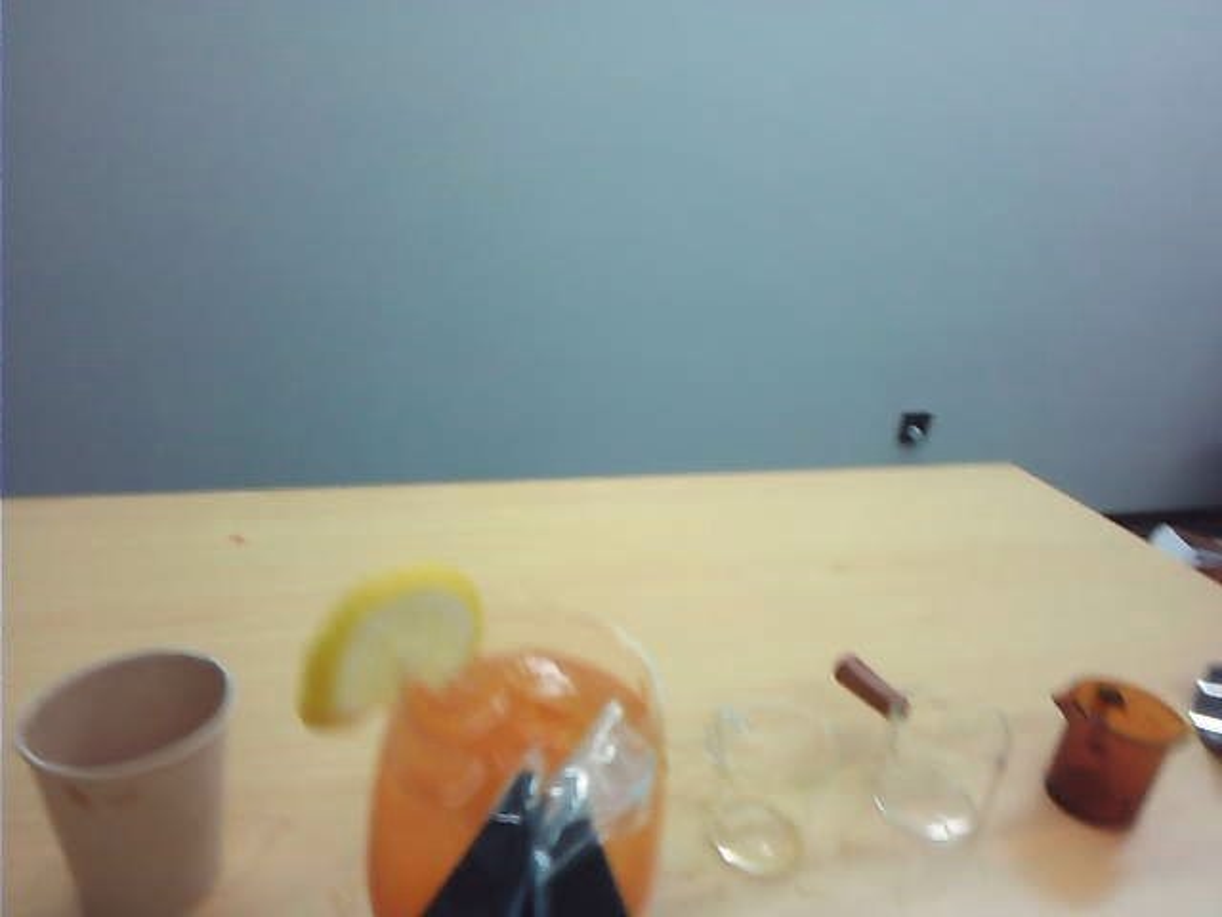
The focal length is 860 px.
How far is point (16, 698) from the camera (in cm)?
46.7
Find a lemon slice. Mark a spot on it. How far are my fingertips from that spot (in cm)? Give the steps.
Where the fingertips would meet: at (542, 808), depth ≈ 9.5 cm
Lemon slice: at (409, 621), depth ≈ 20.5 cm
Ahead = object depth - fingertip depth = 20.5 - 9.5 = 11.0 cm
Right of the fingertips ≈ -4.2 cm
Down from the fingertips ≈ 0.0 cm
Distance = sqrt(ahead^2 + right^2 + down^2) = sqrt(11.0^2 + (-4.2)^2 + 0.0^2) = 11.8 cm
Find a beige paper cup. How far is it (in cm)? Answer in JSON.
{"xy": [121, 744], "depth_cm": 37.3}
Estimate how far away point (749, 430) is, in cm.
211.5
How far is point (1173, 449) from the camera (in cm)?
257.9
